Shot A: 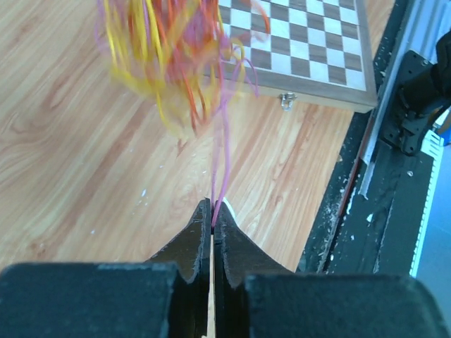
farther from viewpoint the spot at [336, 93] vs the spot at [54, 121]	The spot at [336, 93].
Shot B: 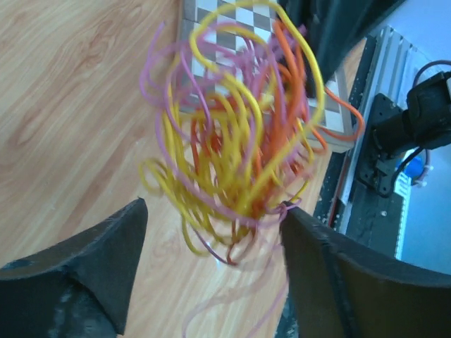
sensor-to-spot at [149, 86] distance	39.5 cm.
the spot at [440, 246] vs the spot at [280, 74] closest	The spot at [280, 74].
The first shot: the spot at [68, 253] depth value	31.5 cm.
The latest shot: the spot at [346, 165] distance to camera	50.2 cm.
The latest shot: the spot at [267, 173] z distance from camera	10.8 cm.
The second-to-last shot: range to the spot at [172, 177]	37.1 cm.
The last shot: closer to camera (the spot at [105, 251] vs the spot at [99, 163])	The spot at [105, 251].
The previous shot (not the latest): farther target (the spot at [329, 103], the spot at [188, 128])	The spot at [329, 103].
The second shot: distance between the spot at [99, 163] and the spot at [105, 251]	27.2 cm.
